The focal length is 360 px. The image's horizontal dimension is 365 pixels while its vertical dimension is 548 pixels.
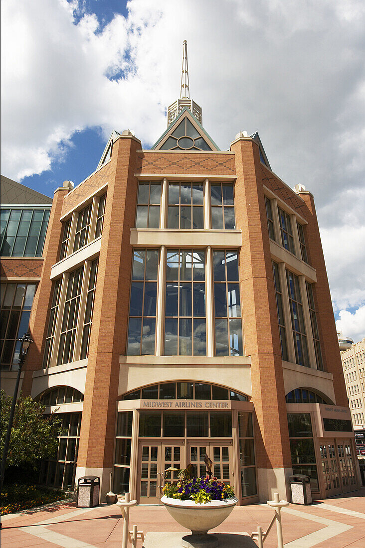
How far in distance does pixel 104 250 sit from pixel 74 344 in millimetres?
5901

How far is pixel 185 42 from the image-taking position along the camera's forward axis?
36.5m

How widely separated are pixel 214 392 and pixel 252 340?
3.31 meters

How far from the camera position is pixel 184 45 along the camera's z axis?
37000 mm

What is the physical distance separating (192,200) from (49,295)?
12015 mm

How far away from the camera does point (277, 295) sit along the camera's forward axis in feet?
74.5

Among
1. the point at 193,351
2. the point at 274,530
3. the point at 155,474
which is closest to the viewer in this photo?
the point at 274,530

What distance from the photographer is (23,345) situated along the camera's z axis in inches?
572

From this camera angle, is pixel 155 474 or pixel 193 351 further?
pixel 193 351

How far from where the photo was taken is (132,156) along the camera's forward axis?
23.0 metres

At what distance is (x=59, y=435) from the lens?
1964 centimetres

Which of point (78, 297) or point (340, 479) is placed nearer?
point (340, 479)

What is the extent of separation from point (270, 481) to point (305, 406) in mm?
4319

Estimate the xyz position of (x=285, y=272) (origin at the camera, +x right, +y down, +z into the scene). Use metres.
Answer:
(6.64, -0.08, 23.33)

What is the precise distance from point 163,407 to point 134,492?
364cm

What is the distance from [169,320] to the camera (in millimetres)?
19844

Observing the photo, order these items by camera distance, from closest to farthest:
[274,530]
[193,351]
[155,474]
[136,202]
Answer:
[274,530] → [155,474] → [193,351] → [136,202]

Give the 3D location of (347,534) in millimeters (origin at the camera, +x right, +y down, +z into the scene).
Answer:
(5027, 7938, 11000)

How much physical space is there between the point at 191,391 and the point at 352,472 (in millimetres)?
11304

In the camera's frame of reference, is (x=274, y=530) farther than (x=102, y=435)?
No

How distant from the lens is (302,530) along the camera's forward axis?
11.5 meters

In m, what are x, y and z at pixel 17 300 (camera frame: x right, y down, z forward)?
(-12.34, 1.95, 27.00)

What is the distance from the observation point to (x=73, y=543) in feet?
32.5
